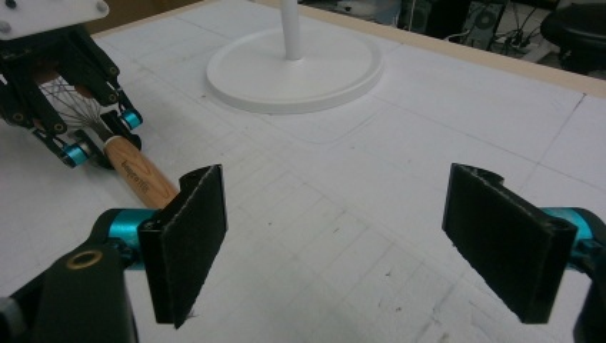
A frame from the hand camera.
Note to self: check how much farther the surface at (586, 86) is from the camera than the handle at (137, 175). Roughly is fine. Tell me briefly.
7 cm.
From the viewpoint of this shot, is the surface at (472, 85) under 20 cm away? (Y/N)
N
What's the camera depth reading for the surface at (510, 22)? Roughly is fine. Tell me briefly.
That's 175 cm.
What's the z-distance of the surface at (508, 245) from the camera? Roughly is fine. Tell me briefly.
8 cm, roughly.
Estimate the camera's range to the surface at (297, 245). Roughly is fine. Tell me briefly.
Estimated at 20 cm.
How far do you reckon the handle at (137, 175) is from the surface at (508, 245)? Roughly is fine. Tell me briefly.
Straight line: 23 cm.
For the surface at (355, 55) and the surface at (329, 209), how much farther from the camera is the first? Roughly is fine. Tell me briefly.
The surface at (355, 55) sits 15 cm further back.
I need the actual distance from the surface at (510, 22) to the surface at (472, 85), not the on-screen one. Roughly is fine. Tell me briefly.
Around 191 cm, point to point.
